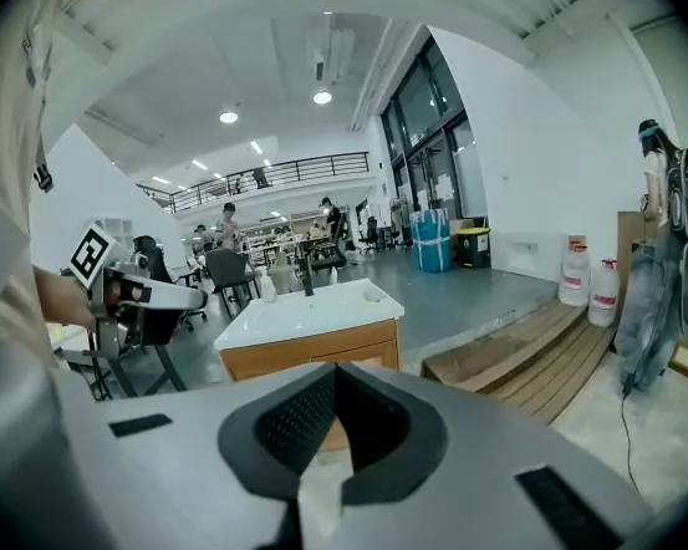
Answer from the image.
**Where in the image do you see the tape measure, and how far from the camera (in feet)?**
There isn't a tape measure in this view.

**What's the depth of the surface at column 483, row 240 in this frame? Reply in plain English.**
The surface at column 483, row 240 sits 7.6 feet from the camera.

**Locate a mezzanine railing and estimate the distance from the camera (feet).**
column 251, row 176, 20.0 feet

